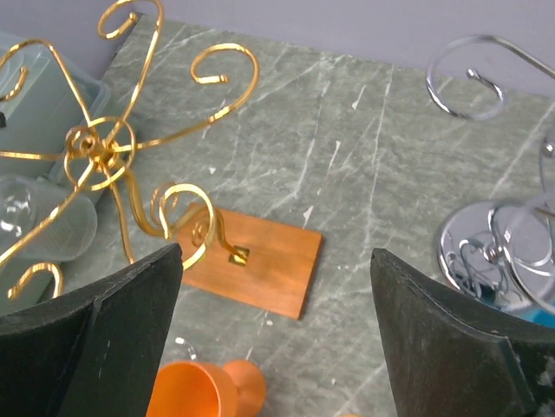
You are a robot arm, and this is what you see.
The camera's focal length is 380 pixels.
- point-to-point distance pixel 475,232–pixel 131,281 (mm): 474
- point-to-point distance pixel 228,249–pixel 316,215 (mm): 140
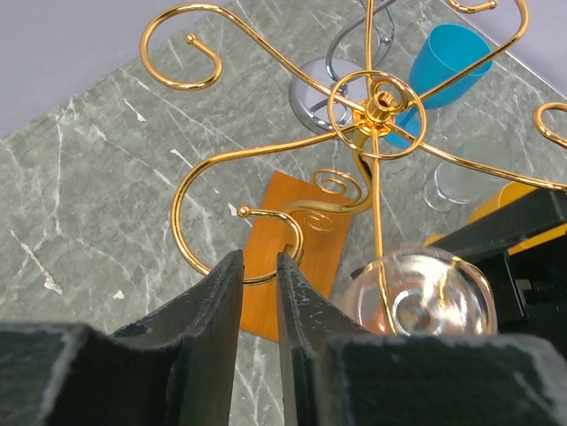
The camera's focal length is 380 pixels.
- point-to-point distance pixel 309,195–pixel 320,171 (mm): 38
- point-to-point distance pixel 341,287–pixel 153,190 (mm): 281
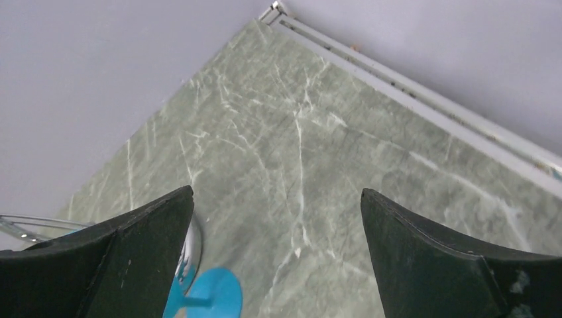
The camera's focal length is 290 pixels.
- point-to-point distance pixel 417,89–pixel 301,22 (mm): 260
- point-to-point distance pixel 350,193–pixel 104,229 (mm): 249
